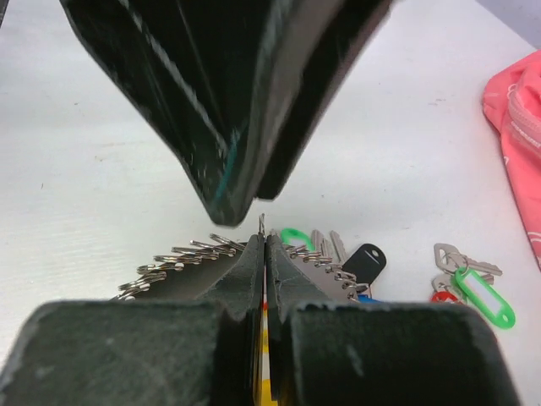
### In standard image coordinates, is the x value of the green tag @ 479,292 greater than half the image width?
Yes.

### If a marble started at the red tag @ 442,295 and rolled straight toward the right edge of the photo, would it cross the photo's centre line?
No.

